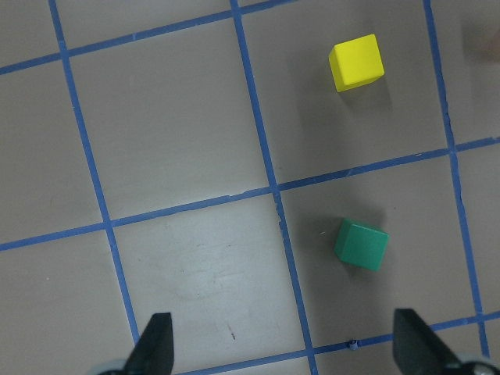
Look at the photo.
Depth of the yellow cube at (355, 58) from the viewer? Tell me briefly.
The distance from the camera to the yellow cube at (355, 58) is 429 mm.
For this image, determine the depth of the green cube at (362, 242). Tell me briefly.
The estimated depth of the green cube at (362, 242) from the camera is 453 mm.
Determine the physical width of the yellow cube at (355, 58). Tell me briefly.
The real width of the yellow cube at (355, 58) is roughly 59 mm.
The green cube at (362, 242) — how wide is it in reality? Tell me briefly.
The real-world width of the green cube at (362, 242) is close to 61 mm.
